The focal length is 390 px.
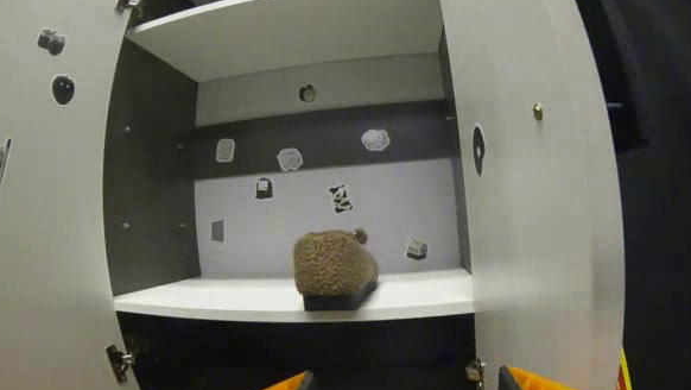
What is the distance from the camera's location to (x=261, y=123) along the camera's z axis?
709mm

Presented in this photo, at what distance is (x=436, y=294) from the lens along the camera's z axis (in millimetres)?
413

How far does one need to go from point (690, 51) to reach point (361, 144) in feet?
2.680

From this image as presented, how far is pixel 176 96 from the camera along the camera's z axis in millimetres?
655

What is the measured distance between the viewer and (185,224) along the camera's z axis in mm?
682

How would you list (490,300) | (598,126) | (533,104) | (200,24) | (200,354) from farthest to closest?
(200,354)
(200,24)
(490,300)
(533,104)
(598,126)

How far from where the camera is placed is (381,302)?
1.319ft

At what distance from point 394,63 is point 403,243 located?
38.3 centimetres

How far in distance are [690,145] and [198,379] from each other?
1.165 m

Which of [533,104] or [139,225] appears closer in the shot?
[533,104]

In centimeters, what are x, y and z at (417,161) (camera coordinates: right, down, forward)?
(12.8, -6.9, 66.5)

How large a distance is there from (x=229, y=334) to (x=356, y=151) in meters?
0.482

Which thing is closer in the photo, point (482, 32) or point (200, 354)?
point (482, 32)

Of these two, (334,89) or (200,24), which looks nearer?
(200,24)

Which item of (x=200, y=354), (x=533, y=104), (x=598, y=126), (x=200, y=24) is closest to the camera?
(x=598, y=126)

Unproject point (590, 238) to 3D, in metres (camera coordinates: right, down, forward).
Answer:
(0.083, 0.017, 0.109)

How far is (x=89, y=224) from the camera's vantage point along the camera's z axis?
41.9 cm

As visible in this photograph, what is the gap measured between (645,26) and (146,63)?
3.799 ft

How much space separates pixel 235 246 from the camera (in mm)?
700

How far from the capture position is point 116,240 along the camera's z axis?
48.2cm

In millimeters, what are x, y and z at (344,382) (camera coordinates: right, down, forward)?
(-11, 354, 564)

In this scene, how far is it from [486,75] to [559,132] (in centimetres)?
11.8

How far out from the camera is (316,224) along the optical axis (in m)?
0.683
